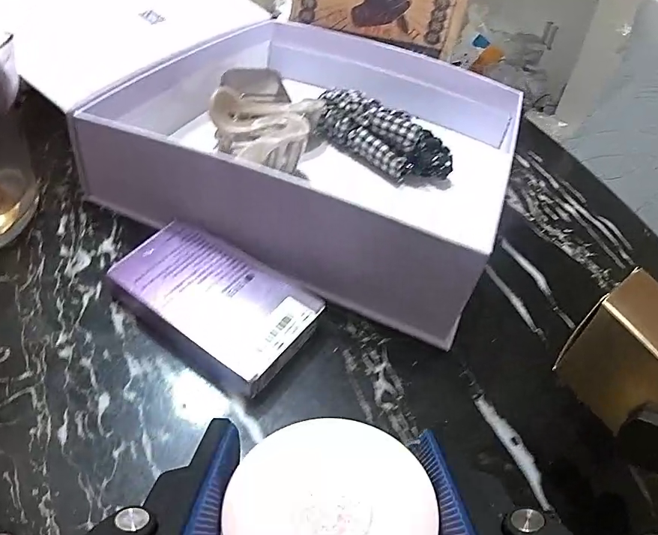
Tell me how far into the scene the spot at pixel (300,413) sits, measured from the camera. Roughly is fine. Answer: 18 cm.
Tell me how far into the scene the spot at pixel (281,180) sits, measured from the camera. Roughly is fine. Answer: 19 cm.
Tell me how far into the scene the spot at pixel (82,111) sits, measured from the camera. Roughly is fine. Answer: 22 cm.
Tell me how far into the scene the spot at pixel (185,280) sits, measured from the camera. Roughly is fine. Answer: 20 cm.
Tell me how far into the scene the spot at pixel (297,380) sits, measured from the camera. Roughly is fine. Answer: 19 cm.
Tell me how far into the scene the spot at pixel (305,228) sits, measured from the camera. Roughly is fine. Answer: 20 cm.
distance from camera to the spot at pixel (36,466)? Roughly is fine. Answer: 14 cm.
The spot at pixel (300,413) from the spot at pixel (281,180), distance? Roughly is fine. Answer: 9 cm.
